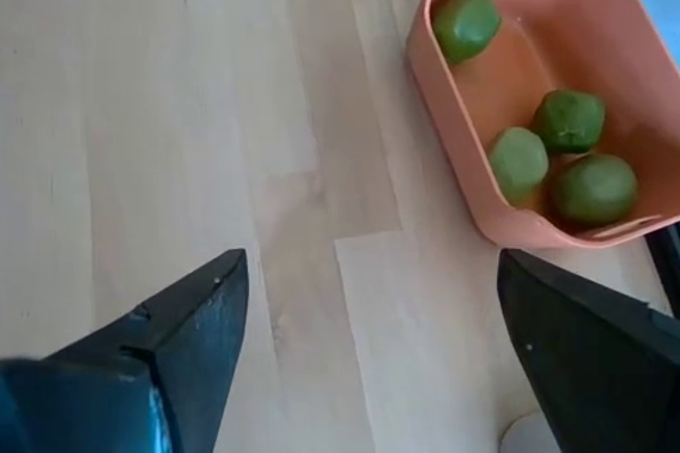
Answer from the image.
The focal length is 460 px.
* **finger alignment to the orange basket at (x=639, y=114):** Right 20.2 centimetres; up 0.1 centimetres.
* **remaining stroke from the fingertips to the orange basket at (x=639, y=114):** 21.3 centimetres.
